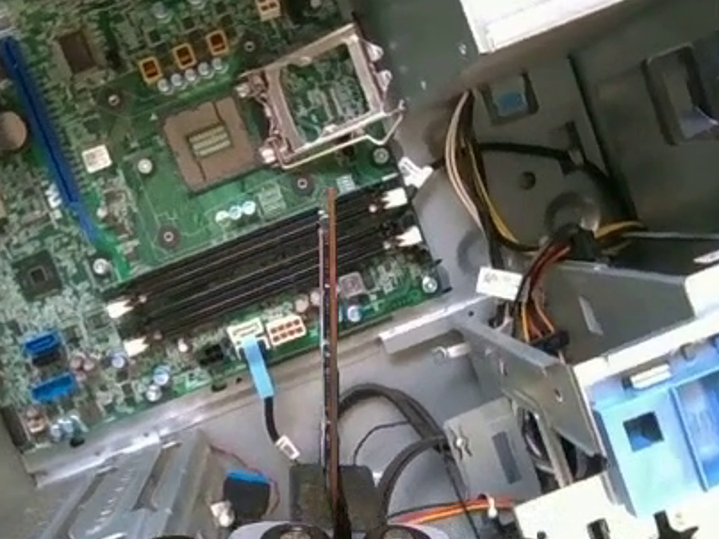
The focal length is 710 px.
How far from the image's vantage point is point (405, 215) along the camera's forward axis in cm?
36.7

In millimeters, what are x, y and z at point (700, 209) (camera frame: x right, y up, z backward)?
(142, 25, -313)

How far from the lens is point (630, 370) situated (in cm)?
24.0

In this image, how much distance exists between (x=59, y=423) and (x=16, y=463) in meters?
0.033

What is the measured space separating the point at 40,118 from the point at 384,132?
0.571 ft

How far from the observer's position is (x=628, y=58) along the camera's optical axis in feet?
1.115

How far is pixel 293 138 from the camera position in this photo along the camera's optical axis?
357 millimetres

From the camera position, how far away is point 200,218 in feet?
1.186

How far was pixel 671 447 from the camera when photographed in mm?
234

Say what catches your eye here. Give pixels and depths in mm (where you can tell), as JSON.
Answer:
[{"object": "green motherboard", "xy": [113, 129], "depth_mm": 353}, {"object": "ram", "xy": [329, 341]}]

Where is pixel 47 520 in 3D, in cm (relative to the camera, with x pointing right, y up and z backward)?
(-13.9, -11.2, -29.6)

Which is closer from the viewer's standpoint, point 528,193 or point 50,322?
point 50,322

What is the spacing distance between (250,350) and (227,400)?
1.95 inches

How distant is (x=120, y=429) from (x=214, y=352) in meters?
0.074

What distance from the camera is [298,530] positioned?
0.123 metres

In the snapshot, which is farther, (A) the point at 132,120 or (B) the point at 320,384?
(B) the point at 320,384

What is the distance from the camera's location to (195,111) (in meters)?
0.355

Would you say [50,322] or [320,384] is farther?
[320,384]
